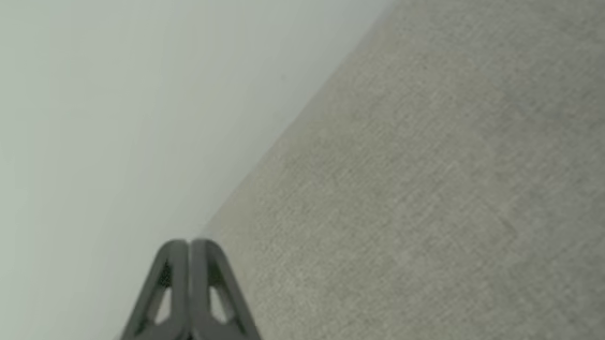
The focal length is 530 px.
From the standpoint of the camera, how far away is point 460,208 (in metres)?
0.225

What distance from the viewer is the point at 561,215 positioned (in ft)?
0.628

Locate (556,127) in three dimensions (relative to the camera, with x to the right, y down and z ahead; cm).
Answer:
(8.8, -1.4, 21.3)

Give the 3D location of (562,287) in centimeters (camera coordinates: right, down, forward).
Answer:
(7.8, 3.6, 17.7)

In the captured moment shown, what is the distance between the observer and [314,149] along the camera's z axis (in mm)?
357

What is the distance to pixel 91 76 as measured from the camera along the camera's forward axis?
0.540 m

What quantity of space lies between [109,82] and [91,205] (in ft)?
0.512

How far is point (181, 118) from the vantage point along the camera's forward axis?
1.910ft

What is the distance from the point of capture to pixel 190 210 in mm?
636

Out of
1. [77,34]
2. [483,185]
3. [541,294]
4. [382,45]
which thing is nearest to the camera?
[541,294]

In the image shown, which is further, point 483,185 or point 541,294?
point 483,185

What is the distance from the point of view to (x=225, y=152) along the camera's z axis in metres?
0.613

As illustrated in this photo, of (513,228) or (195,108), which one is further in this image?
(195,108)

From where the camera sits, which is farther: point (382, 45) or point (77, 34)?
point (77, 34)

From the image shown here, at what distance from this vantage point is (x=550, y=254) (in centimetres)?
18.6

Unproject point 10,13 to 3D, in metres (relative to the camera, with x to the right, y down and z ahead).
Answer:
(-0.288, -0.160, 0.495)

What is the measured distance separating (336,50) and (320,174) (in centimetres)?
28.5

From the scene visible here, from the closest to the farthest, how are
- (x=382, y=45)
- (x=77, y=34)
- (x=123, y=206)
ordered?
(x=382, y=45) < (x=77, y=34) < (x=123, y=206)

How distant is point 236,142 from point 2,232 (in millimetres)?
313

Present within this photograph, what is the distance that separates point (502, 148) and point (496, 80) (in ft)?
0.129

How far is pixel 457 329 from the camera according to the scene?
194 mm

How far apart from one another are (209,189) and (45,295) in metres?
0.274

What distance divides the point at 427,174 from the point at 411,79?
7.5 cm
